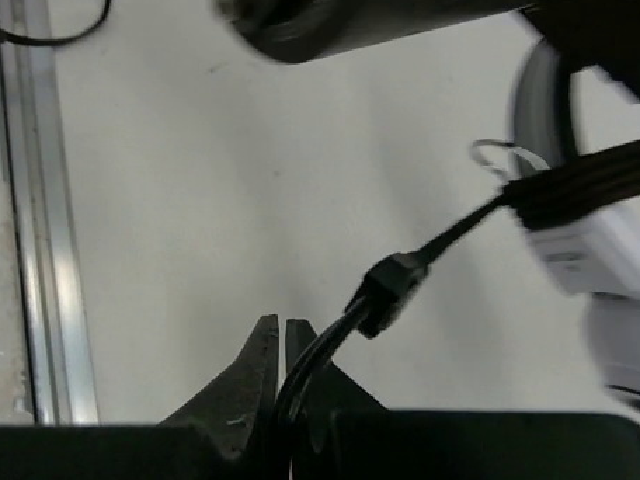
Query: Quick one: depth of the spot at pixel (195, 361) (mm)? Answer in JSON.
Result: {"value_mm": 354}
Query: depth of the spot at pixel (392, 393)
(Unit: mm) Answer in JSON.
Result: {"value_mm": 389}
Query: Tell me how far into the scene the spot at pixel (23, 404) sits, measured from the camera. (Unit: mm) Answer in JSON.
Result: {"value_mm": 312}
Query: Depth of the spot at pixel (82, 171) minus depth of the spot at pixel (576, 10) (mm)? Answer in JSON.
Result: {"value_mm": 212}
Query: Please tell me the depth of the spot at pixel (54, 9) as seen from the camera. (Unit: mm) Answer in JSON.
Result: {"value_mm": 391}
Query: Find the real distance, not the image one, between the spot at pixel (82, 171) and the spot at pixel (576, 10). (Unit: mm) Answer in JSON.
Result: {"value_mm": 315}
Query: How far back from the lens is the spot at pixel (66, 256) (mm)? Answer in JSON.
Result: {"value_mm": 345}
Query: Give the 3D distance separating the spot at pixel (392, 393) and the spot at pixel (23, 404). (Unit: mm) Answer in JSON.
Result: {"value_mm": 237}
